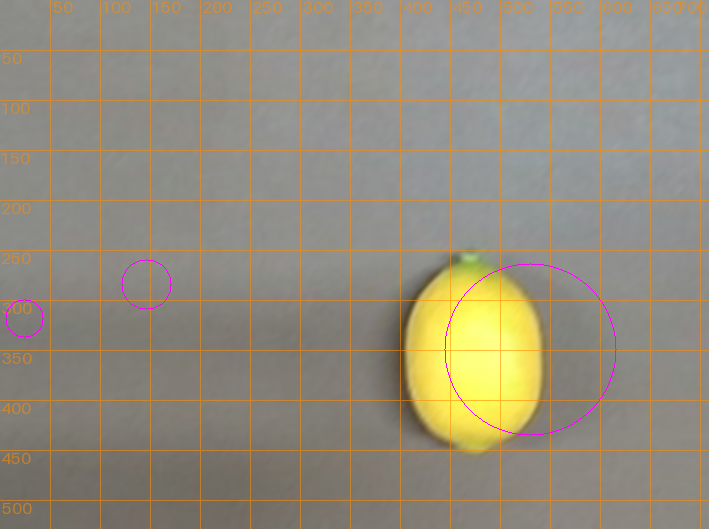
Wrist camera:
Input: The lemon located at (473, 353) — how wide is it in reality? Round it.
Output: ~6 cm
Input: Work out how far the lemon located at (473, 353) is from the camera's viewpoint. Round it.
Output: ~53 cm
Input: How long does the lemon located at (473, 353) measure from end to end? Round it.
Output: ~9 cm
